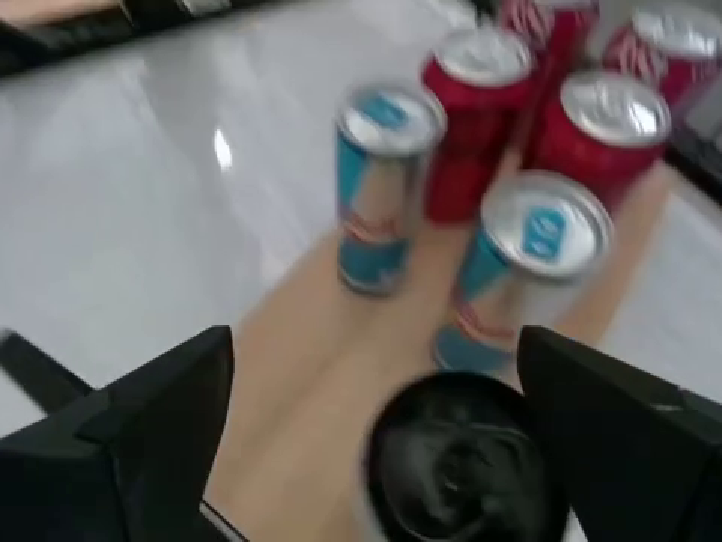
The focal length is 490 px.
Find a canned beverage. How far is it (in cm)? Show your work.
Location: (542, 240)
Opposite edges: (465, 258), (574, 297)
Size in pixels = √((574 − 465)² + (297 − 258)²) = 116 px
Actual size ≈ 4.8 cm
Depth = focal length × actual size ÷ size in pixels = 490 × 4.8 ÷ 116 = 20.3 cm
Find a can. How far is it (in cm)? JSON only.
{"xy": [670, 45], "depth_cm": 28.1}
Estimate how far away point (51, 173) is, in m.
0.46
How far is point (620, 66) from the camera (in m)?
0.30
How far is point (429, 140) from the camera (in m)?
0.23
